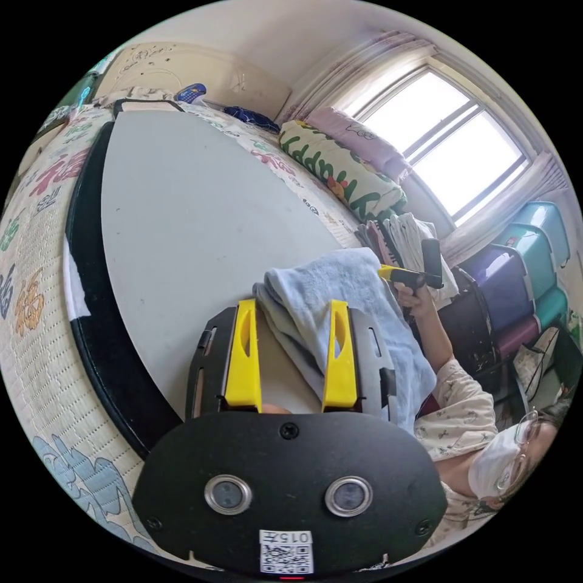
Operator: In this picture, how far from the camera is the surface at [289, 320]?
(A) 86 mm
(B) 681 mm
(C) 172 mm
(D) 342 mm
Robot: (C) 172 mm
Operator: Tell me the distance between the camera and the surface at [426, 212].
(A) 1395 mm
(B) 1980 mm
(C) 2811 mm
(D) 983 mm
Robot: (D) 983 mm
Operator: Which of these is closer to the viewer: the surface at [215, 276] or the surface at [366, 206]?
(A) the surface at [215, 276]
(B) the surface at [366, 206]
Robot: (A) the surface at [215, 276]
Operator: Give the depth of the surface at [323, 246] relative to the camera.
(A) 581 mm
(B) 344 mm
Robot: (B) 344 mm
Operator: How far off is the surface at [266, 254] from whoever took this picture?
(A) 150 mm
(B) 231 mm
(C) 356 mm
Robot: (B) 231 mm
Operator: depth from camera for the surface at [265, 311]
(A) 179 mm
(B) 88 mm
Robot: (A) 179 mm
